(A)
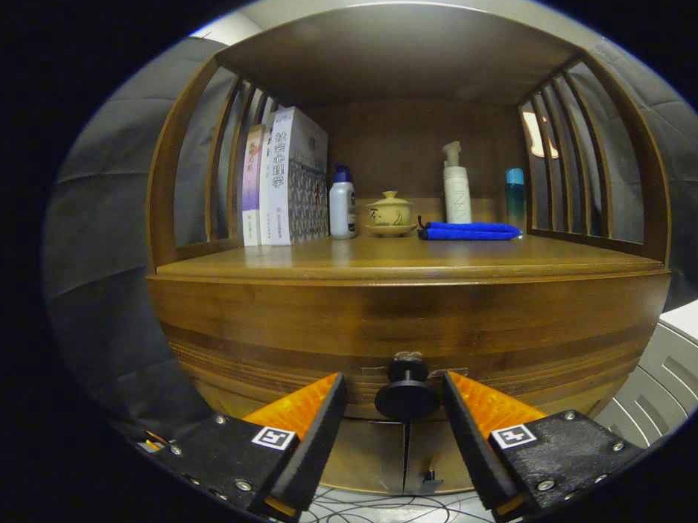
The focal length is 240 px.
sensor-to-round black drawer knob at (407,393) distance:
4.2 inches.
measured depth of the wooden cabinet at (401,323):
5.5 inches.
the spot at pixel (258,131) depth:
13.2 inches.
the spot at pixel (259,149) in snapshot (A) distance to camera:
13.4 inches.
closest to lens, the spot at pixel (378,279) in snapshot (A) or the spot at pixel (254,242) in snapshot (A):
The spot at pixel (378,279) in snapshot (A).
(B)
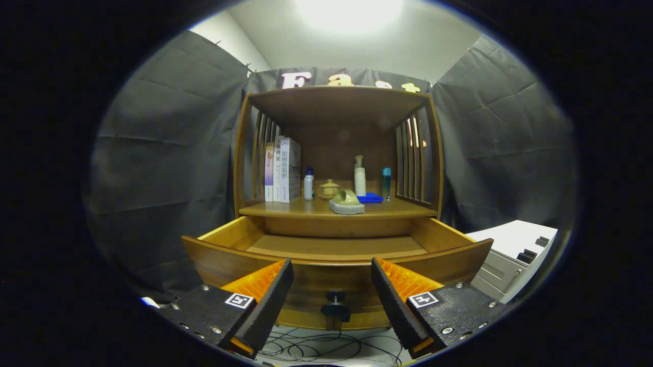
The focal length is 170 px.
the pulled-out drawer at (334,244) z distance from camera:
18.1 inches.
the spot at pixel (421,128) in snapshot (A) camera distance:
17.0 inches.
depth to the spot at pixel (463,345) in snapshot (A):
5.2 inches.
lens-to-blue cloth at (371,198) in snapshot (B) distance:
22.2 inches.
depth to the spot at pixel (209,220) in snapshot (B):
30.9 inches.
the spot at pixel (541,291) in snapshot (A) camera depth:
4.6 inches.
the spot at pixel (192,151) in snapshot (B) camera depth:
27.0 inches.
